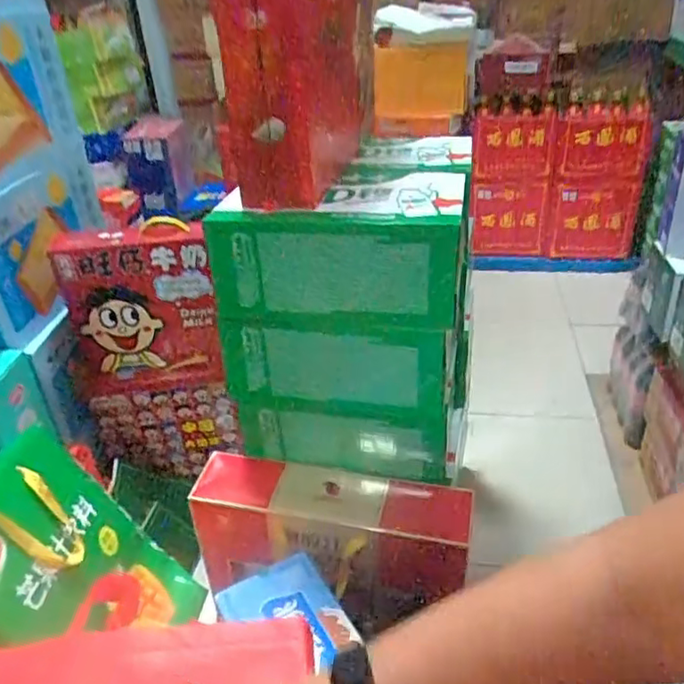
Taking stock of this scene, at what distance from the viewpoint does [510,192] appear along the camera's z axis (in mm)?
2204

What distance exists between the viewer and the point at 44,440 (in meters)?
0.98

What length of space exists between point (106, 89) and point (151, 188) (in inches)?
13.64

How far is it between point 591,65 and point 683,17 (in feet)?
0.96

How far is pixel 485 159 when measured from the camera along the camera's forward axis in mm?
2105

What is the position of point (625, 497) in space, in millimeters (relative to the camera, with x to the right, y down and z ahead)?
(753, 413, 1642)

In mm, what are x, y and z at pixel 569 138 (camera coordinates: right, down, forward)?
(676, -605, 1837)

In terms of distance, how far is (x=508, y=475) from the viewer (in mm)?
1663

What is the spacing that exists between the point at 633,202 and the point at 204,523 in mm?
1826

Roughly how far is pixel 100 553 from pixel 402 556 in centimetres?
46.5

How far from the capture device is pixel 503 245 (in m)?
2.32

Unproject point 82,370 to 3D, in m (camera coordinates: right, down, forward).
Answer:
(-0.490, 0.055, 1.168)

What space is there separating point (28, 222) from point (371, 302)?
632 mm

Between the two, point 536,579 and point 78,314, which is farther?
point 78,314

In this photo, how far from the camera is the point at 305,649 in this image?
1.616ft

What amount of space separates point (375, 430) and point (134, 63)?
1.73 metres

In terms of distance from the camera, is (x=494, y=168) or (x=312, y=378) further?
(x=494, y=168)

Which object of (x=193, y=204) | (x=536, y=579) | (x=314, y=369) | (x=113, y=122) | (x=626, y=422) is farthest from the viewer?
(x=193, y=204)

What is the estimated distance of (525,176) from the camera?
7.148 feet

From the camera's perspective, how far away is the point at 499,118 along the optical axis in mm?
2033

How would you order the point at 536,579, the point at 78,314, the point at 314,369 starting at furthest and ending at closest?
the point at 78,314 > the point at 314,369 > the point at 536,579

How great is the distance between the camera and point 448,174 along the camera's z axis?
0.90 m

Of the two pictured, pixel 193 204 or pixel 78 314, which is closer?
pixel 78 314
